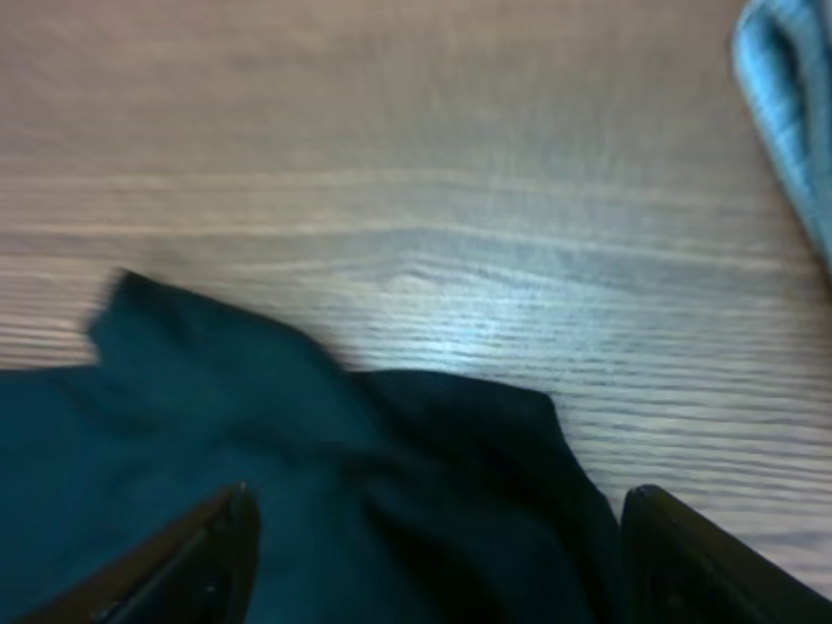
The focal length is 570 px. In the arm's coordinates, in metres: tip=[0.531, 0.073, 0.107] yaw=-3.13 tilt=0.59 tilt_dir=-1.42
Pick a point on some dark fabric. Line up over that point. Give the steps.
Dark fabric: at (437, 517)
Spot straight below the gripper: (469, 448)
Error right in the picture ≈ -0.012 m
Error up in the picture ≈ -0.025 m
Picture right, in the arm's axes = (cos(yaw), sin(yaw)) = (cos(-3.13), sin(-3.13)) = (-1.000, -0.012)
Picture up, in the arm's axes = (-sin(yaw), cos(yaw)) = (0.012, -1.000)
Move = error right × picture right + error up × picture up = -0.012 × (-1.000, -0.012) + (-0.025) × (0.012, -1.000) = (0.012, 0.025) m
Target = tip + move = (0.531, 0.073) + (0.012, 0.025) = (0.543, 0.098) m
Distance to move = √(0.012² + 0.025²) = 0.028 m
Lined up before moving (within 0.02 m)? 0.028 ≥ 0.02, so no
